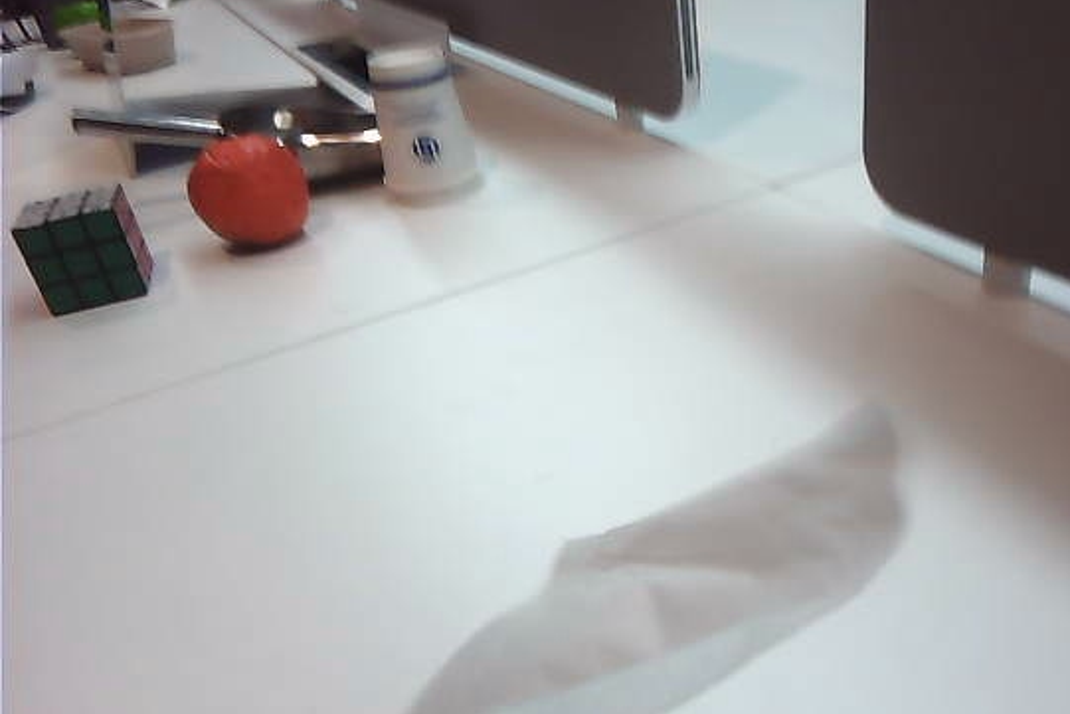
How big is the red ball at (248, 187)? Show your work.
Real size ≈ 7.5 cm
Opposite edges: (248, 133), (248, 248)
Size in the image = 248 - 133 = 115 px
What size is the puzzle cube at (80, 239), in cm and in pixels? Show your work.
Real size ≈ 7.2 cm
Opposite edges: (69, 195), (98, 308)
Size in the image = sqrt((98 - 69)^2 + (308 - 195)^2) = 117 px
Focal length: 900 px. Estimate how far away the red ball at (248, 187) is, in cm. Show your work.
Distance from the camera = focal length * real size / size in the image = 900 * 7.5 / 115 = 58.7 cm
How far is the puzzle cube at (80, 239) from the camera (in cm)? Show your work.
Distance from the camera = focal length * real size / size in the image = 900 * 7.2 / 117 = 55.4 cm
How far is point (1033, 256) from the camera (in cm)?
44.3
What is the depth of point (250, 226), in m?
0.60
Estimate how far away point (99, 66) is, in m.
1.18
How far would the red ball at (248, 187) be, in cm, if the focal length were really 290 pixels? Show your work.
Distance from the camera = focal length * real size / size in the image = 290 * 7.5 / 115 = 18.9 cm
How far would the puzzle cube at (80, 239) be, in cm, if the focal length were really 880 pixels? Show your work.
Distance from the camera = focal length * real size / size in the image = 880 * 7.2 / 117 = 54.2 cm
